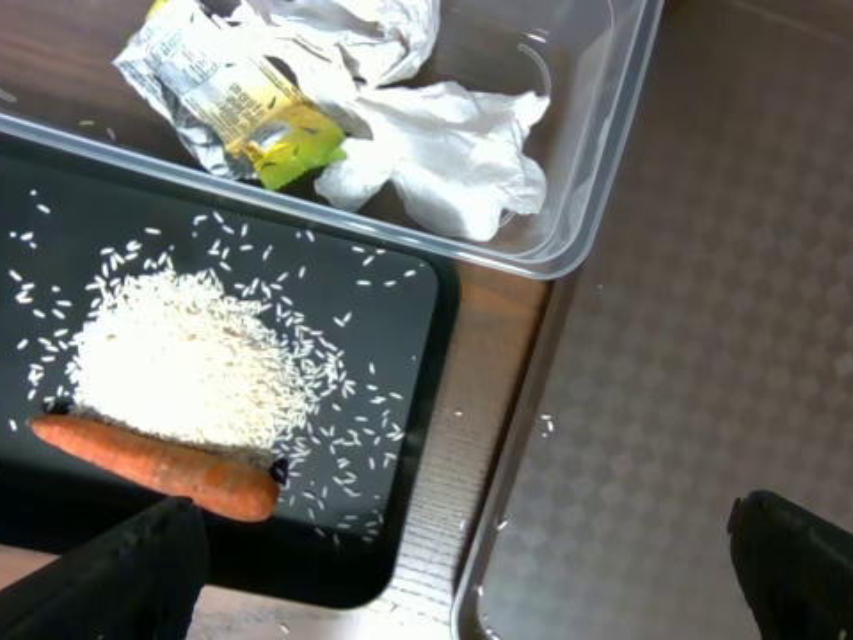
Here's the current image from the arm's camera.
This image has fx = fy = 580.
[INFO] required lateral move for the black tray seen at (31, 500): left
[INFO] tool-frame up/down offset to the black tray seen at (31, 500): down by 5.9in
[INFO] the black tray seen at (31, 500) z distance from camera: 12.0in
